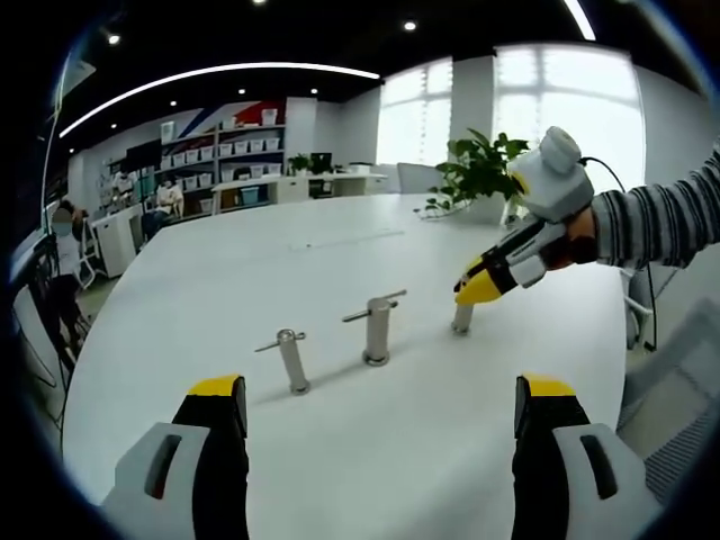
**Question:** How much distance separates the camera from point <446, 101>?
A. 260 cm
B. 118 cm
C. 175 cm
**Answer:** A

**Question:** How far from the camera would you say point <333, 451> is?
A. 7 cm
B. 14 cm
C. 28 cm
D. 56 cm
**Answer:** B

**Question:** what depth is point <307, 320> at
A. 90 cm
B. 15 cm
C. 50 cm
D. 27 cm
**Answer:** D

